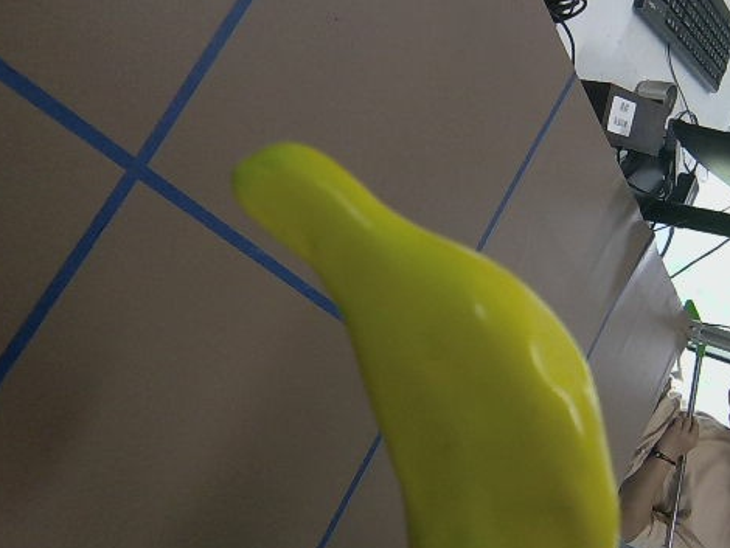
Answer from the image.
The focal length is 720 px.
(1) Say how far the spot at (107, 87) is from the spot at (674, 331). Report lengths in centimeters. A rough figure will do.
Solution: 120 centimeters
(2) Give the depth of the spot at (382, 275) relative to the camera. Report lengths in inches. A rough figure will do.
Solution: 5 inches
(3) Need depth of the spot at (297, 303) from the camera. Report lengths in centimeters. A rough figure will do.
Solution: 61 centimeters
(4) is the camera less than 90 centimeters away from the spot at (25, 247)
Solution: yes
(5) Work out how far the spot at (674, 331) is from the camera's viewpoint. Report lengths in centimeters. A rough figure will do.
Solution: 136 centimeters
